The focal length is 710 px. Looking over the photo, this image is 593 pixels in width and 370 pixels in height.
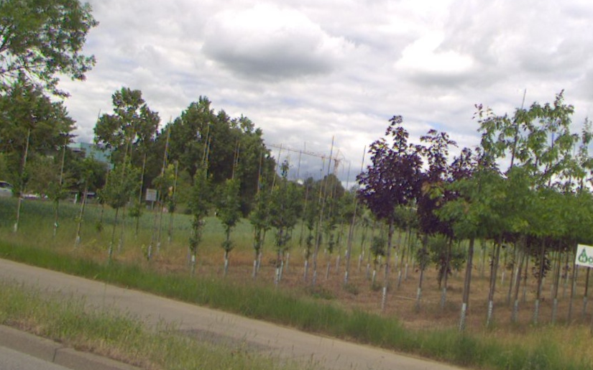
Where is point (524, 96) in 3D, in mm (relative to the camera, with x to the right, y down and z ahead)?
(5499, -2026, 16847)

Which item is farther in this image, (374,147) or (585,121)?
(585,121)

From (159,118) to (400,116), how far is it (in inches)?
1827

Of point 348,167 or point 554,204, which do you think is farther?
point 348,167

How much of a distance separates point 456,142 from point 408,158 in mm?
2401

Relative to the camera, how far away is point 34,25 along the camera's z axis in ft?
88.8

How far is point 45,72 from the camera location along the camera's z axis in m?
35.6

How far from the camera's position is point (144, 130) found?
58.1 meters

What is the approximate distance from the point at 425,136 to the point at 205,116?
160 feet

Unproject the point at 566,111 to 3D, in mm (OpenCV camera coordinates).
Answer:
(7618, -1970, 19635)

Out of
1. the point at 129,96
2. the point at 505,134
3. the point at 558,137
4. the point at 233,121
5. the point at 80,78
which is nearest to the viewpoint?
the point at 505,134

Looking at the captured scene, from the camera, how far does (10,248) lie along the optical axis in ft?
64.1

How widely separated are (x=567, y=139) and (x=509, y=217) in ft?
10.9

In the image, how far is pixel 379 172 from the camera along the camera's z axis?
17.0m

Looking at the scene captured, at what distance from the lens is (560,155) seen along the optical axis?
61.3 ft

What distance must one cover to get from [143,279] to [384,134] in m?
6.90

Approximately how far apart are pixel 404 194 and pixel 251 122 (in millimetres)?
61556

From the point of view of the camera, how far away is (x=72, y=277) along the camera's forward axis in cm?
1741

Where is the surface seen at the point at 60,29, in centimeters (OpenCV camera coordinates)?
(-985, -625, 3095)

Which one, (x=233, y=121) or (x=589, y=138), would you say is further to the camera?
(x=233, y=121)

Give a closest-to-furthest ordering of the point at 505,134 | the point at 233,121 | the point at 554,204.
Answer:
the point at 505,134 < the point at 554,204 < the point at 233,121

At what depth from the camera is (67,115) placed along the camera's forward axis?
53.7m

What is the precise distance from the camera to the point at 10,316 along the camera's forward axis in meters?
7.21
